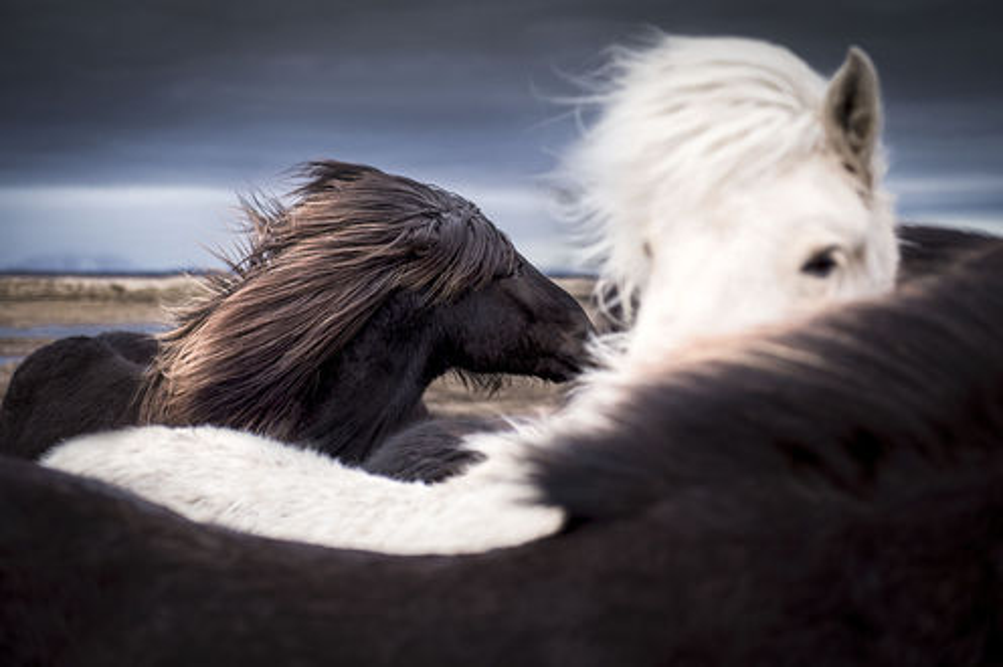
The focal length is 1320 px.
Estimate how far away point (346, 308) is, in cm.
288.4
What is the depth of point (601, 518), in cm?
155.6
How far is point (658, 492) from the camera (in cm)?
154.3
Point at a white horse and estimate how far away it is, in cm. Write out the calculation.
Pixel: (670, 239)
Edge pixels: (197, 518), (876, 106)
Size in the image = sqrt((876 - 197)^2 + (518 - 106)^2) = 794 px
True size ≈ 125.0 cm
Depth = focal length * true size / size in the image = 1320 * 125.0 / 794 = 207.8 cm
